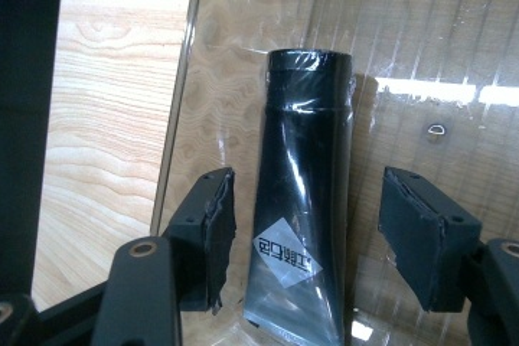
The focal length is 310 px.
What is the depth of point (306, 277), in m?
0.143
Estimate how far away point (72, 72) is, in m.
0.273
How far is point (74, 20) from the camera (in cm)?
26.9
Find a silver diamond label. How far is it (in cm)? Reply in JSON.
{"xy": [281, 251], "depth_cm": 14.6}
